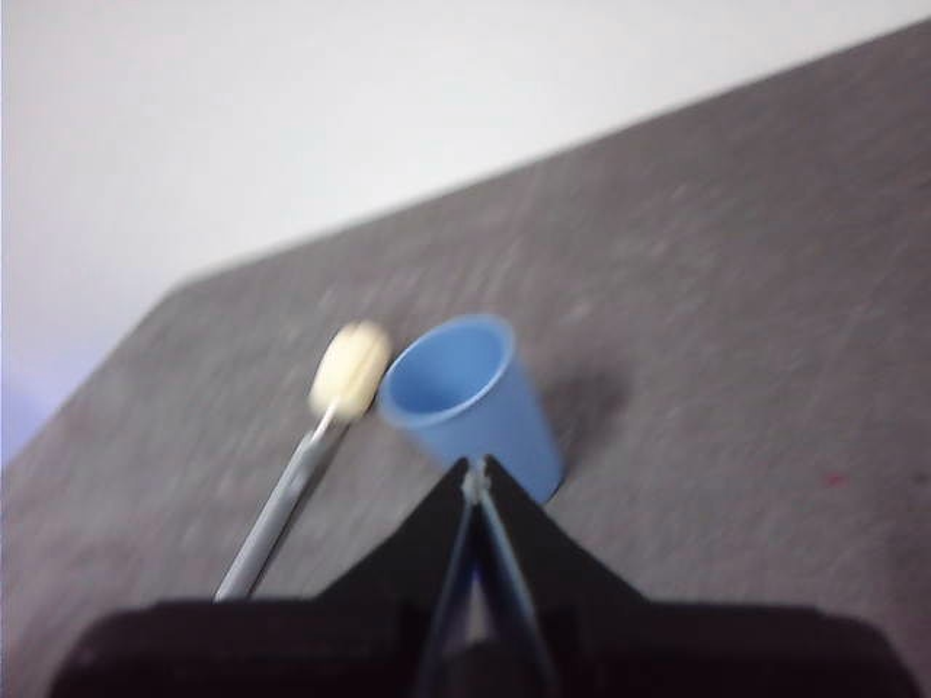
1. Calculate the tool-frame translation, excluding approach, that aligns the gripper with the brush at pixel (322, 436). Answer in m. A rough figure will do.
Left 0.13 m / down 0.19 m.
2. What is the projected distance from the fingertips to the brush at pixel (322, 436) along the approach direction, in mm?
356 mm.
